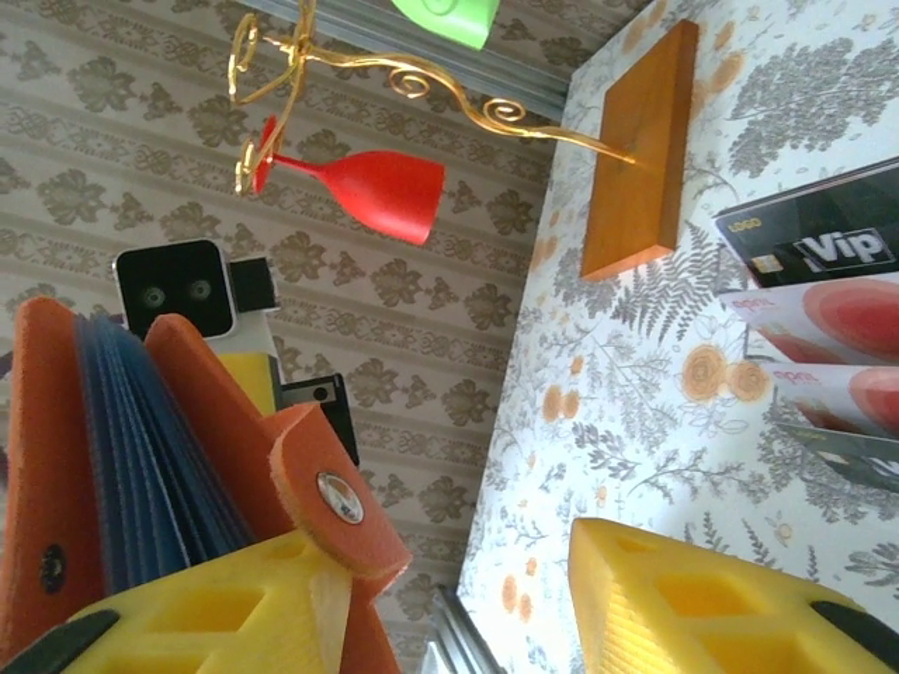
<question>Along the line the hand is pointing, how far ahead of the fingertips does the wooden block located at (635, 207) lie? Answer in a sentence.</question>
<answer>The approach depth from the fingertips to the wooden block located at (635, 207) is about 16.0 in.</answer>
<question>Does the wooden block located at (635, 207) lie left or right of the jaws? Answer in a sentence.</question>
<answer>Compared with the jaws, the wooden block located at (635, 207) is off to the right.</answer>
